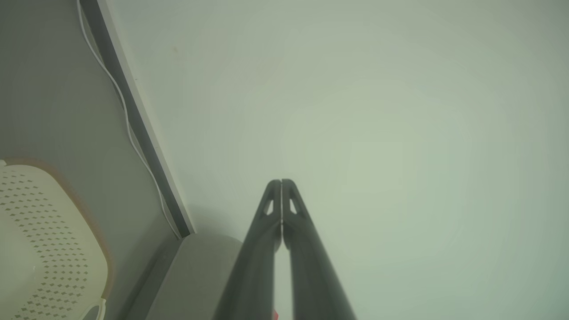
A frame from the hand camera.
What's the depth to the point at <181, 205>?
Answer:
~851 millimeters
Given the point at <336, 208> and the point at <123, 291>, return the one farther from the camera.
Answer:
The point at <336, 208>
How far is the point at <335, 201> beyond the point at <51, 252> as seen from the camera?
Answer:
~413 millimeters
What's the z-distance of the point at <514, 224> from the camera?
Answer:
~792 millimeters
